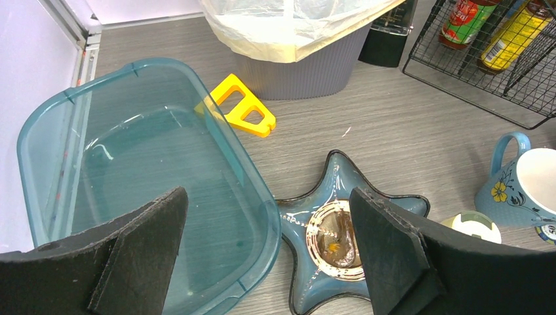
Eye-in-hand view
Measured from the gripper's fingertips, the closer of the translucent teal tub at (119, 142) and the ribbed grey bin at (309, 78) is the ribbed grey bin.
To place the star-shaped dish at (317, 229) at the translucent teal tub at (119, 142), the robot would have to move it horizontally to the left in the image.
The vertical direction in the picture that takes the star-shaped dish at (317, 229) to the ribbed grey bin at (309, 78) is up.
